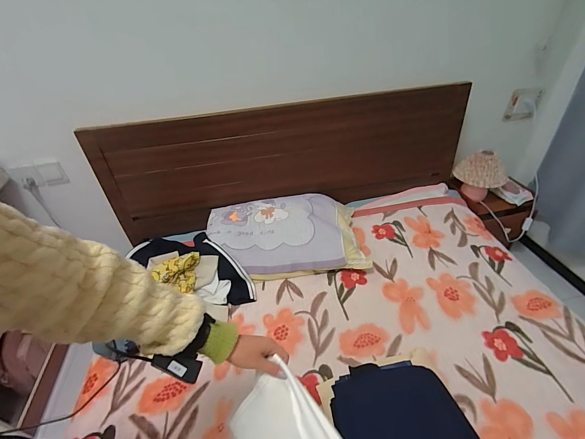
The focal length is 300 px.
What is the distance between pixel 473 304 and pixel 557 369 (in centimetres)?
23.9

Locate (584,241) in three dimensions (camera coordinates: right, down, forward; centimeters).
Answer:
(133.5, 10.2, 136.2)

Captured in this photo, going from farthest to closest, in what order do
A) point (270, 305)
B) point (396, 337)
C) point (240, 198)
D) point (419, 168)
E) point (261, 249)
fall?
point (419, 168) → point (240, 198) → point (261, 249) → point (270, 305) → point (396, 337)

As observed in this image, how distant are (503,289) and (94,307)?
1141mm

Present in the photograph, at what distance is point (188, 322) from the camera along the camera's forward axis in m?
0.415

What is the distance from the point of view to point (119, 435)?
0.741 m

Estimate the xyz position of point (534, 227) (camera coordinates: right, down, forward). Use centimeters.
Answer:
(124.7, 4.0, 153.8)

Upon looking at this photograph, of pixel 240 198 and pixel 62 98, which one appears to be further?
pixel 240 198

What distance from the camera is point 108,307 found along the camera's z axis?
0.365 meters

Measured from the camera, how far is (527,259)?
1590 mm

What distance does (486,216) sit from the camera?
4.656 feet

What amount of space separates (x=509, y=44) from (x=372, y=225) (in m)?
1.033

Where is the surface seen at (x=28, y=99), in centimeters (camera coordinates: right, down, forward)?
(-83.7, -38.1, 94.4)

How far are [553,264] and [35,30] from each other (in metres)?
2.080

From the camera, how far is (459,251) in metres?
1.138

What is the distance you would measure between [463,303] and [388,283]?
9.25 inches

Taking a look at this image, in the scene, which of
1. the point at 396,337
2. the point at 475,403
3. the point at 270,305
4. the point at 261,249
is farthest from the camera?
the point at 261,249

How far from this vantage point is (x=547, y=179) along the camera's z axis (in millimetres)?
1418

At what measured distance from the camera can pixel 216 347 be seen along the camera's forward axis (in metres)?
0.446

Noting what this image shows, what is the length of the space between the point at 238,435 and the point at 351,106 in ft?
3.572

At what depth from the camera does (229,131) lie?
44.14 inches

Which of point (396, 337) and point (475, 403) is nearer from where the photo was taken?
point (475, 403)

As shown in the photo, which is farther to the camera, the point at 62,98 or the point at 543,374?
the point at 62,98
